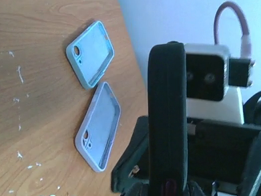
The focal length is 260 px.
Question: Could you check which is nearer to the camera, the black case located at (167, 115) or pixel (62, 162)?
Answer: black case located at (167, 115)

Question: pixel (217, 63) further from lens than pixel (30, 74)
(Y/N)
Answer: N

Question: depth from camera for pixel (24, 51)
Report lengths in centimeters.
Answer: 32.3

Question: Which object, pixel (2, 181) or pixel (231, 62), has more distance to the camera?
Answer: pixel (2, 181)

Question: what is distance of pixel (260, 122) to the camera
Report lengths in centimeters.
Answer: 25.9

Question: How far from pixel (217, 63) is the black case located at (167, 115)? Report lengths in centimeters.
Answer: 13.1

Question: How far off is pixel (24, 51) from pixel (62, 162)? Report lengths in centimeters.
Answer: 14.2

